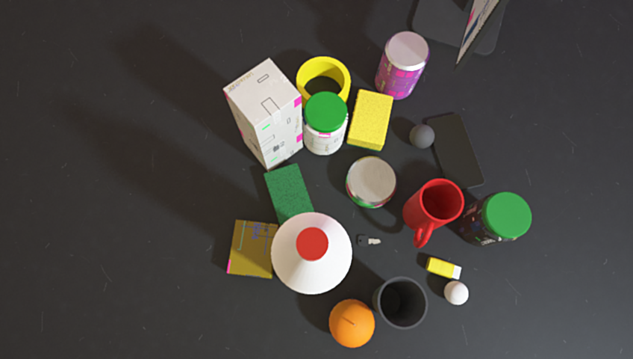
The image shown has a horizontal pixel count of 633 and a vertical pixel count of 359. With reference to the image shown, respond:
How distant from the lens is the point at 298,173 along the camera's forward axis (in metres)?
0.670

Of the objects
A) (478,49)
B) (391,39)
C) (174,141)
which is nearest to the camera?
(391,39)

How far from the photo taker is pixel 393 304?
635 mm

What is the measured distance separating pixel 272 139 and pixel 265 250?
0.181 metres

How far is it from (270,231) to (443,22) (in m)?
0.530

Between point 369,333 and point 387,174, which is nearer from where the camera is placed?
point 369,333

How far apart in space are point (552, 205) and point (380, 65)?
390mm

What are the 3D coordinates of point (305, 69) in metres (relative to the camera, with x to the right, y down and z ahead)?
(-0.019, -0.195, 0.700)

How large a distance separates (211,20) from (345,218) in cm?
47.2

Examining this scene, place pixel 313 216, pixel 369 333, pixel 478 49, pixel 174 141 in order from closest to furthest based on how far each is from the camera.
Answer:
pixel 313 216
pixel 369 333
pixel 174 141
pixel 478 49

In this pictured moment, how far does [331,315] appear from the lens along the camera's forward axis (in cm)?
59.3

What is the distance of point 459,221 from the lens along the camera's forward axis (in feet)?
2.188

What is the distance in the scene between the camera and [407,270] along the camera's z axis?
65.5 centimetres

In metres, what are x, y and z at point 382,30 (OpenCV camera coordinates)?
(0.132, -0.297, 0.782)

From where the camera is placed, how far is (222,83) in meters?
0.742

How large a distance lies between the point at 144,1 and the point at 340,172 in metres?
0.527

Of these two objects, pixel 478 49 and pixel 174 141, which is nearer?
pixel 174 141

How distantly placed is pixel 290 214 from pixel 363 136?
0.184 m

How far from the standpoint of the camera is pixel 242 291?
63.9 cm

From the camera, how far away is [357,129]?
683 mm

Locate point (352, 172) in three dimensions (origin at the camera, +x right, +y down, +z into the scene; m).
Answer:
(0.061, -0.012, 0.663)

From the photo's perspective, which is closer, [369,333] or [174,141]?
[369,333]

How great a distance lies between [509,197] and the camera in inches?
22.96
